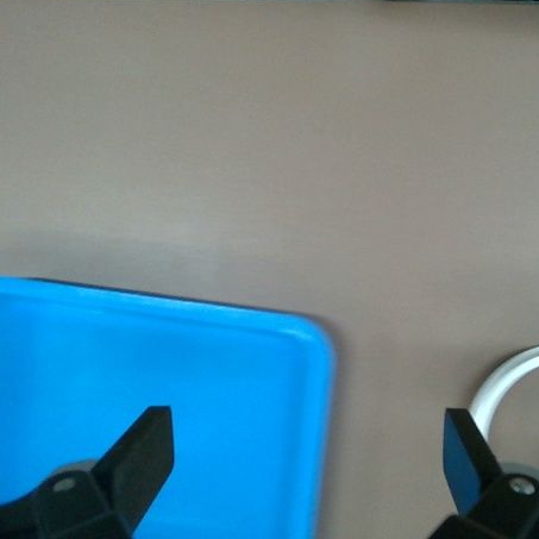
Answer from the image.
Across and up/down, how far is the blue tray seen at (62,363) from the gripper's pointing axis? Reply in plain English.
Go 9.3 inches left and 2.1 inches down.
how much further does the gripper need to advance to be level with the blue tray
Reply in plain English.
Close to 9.6 inches.
